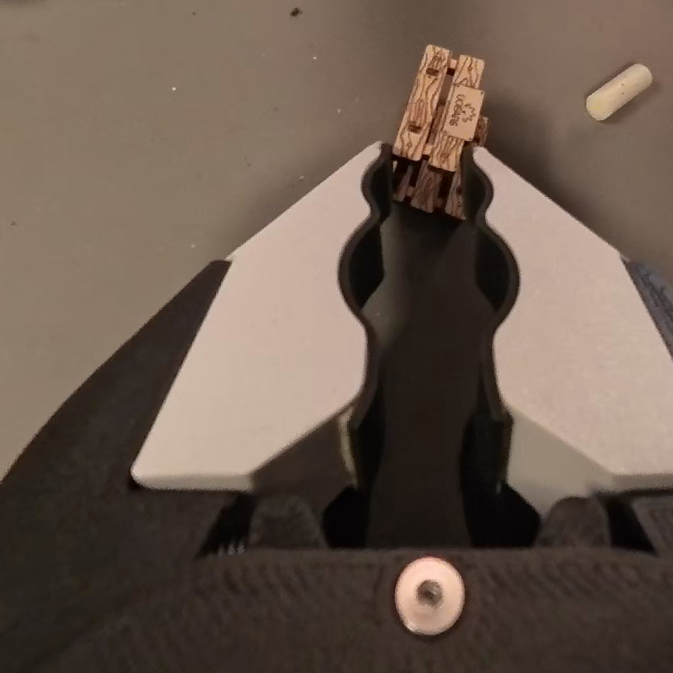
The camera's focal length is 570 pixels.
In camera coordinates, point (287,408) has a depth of 7.7 cm.
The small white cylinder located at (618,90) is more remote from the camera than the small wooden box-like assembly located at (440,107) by 2.9 cm.
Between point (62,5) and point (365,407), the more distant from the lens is point (62,5).
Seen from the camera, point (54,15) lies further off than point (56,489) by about 7.1 cm.
